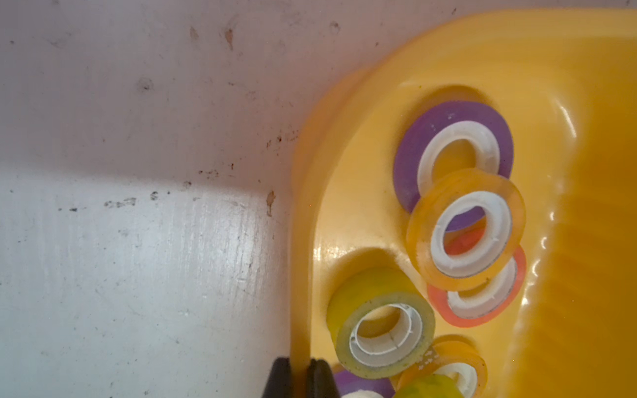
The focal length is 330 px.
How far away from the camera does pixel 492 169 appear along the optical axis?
0.510 feet

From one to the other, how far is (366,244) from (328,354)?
0.199 ft

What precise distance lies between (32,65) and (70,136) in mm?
24

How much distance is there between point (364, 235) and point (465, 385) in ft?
0.370

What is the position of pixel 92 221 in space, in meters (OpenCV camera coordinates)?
(-0.090, 0.008, 0.126)

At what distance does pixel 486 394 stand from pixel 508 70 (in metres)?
0.182

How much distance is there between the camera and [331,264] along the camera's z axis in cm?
15.8

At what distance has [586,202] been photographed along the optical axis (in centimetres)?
17.2

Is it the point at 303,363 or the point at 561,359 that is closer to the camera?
the point at 303,363

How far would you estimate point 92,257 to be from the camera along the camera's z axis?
0.130 m

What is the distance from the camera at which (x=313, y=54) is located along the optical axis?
0.416 ft

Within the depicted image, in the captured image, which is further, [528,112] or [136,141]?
[528,112]

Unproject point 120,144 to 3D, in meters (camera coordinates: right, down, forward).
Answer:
(-0.075, -0.019, 0.119)

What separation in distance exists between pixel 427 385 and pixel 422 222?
0.304 feet

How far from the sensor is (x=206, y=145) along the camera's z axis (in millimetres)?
127

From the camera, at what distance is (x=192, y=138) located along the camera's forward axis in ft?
0.410

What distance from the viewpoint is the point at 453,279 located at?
158 millimetres

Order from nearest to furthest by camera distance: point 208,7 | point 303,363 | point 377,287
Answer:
point 303,363
point 208,7
point 377,287

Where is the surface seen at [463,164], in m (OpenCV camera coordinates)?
(0.065, -0.015, 0.154)

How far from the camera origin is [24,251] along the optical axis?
123 mm

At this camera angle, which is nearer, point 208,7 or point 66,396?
point 208,7

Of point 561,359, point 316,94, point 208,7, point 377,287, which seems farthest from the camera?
point 561,359
